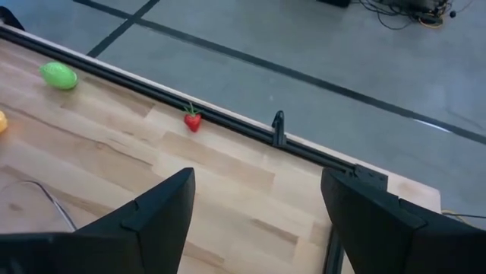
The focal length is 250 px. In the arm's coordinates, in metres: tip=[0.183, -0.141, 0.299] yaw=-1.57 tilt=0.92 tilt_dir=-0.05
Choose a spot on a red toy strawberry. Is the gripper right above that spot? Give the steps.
Red toy strawberry: pixel (193, 115)
Where the gripper would land: (235, 257)
Offset right in the image ≈ -0.087 m
Offset up in the image ≈ 0.243 m
Image right, in the arm's axes = (cos(yaw), sin(yaw)) = (cos(-1.57), sin(-1.57)) = (0.001, -1.000)
Image up, in the arm's axes = (-sin(yaw), cos(yaw)) = (1.000, 0.001)
Move = offset right × image right + offset up × image up = -0.087 × (0.001, -1.000) + 0.243 × (1.000, 0.001) = (0.243, 0.087) m
Target = tip + move = (0.183, -0.141) + (0.243, 0.087) = (0.426, -0.054) m
Distance to move = √(0.243² + 0.087²) = 0.258 m
Lined up (within 0.02 m)? 0.258 ≥ 0.02, so no
